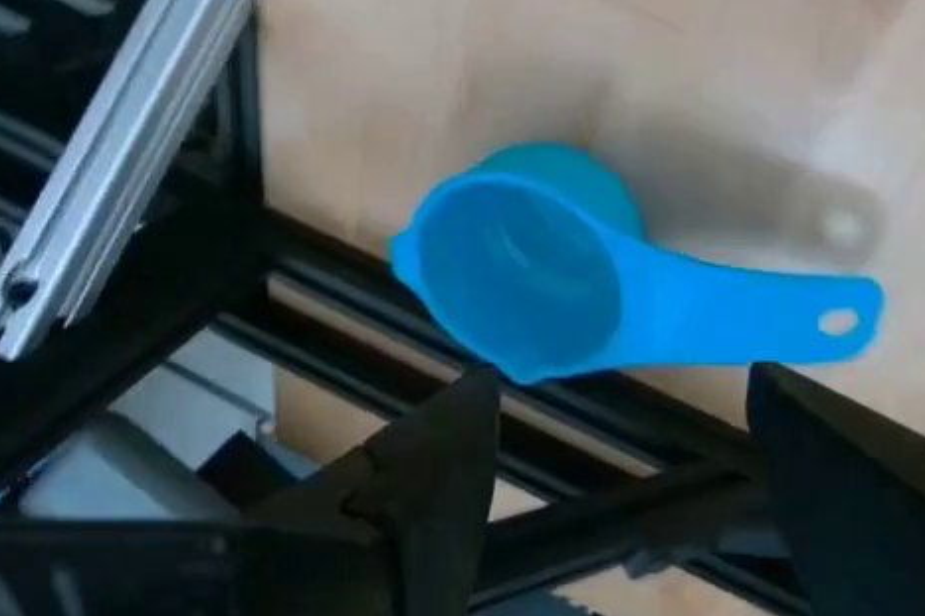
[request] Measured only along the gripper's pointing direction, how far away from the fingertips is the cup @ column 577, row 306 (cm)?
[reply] about 10 centimeters
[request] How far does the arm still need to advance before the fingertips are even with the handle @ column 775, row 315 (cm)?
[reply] about 6 centimeters
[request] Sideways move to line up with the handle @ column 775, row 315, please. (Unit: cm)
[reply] right 5 centimeters
